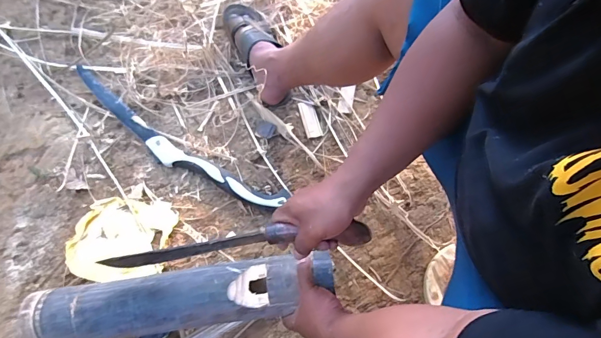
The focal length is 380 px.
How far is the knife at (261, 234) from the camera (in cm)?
51.3
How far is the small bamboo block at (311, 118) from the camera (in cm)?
87.6
